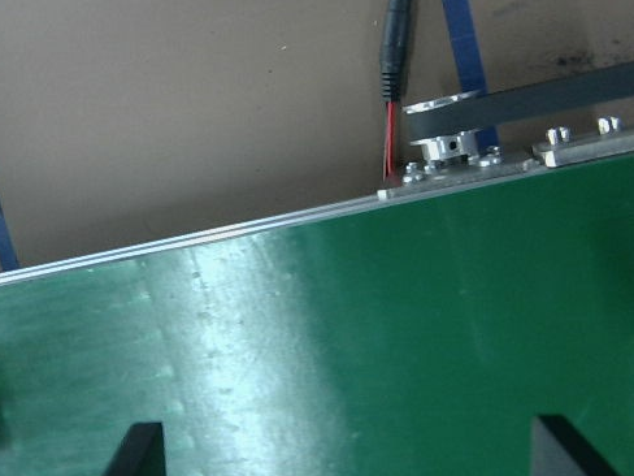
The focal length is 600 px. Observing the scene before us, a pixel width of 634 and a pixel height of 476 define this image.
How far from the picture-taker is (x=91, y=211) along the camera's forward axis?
294 millimetres

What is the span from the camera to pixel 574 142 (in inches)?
7.36

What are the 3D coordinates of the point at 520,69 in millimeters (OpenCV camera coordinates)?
(82, -68, 242)

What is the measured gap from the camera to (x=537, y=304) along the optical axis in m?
0.196

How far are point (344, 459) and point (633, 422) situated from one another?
9.7 cm

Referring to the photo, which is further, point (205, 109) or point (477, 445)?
point (205, 109)

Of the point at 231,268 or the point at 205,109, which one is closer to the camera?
the point at 231,268

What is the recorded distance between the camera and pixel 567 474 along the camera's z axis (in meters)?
0.130

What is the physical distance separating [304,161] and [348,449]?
0.121 metres

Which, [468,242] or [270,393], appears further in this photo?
[270,393]

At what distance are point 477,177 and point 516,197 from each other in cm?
1.3

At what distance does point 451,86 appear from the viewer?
249 mm

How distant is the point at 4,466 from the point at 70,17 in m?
0.202

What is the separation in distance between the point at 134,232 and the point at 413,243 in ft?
0.501

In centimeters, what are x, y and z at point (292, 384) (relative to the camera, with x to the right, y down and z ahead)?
(-0.9, 5.3, 22.0)

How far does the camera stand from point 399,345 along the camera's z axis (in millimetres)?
209

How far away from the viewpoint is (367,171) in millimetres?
263

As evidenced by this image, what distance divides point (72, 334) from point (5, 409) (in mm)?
50

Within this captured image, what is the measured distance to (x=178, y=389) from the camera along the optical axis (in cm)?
23.1

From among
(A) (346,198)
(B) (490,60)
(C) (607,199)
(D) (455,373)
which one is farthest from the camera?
(A) (346,198)

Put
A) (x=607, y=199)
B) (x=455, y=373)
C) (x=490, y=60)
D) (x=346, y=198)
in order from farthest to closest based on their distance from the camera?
1. (x=346, y=198)
2. (x=490, y=60)
3. (x=455, y=373)
4. (x=607, y=199)

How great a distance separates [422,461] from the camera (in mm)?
216

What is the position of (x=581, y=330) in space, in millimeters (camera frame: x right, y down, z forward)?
(84, 29, 195)
